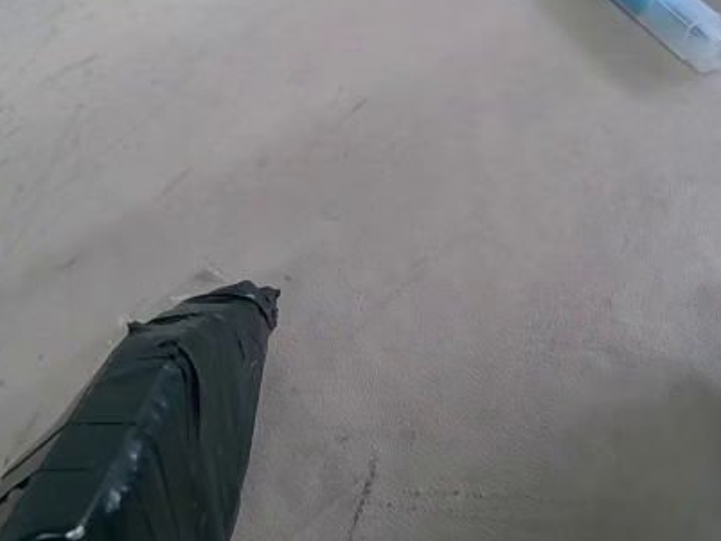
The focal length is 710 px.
> the depth at the point at (308, 446)?
~10.0 centimetres
> Straight-line distance, the point at (94, 313) to the point at (308, 446)?
~4.4 centimetres
> I want to know how far the point at (626, 130) is from the point at (707, 310).
~4.2 centimetres
